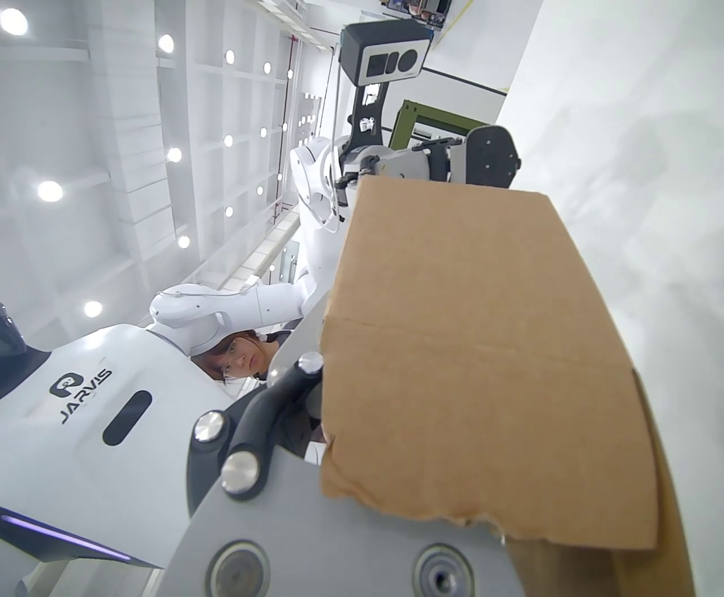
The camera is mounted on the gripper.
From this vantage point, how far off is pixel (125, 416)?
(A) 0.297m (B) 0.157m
(A)
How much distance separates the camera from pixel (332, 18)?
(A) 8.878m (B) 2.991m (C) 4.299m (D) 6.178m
(C)
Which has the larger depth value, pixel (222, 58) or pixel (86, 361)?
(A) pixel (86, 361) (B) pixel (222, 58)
(B)
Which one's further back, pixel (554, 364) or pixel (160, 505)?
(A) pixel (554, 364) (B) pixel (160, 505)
(B)
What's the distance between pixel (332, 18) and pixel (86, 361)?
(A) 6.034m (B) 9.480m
(A)
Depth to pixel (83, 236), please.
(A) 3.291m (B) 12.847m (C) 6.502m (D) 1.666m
(A)
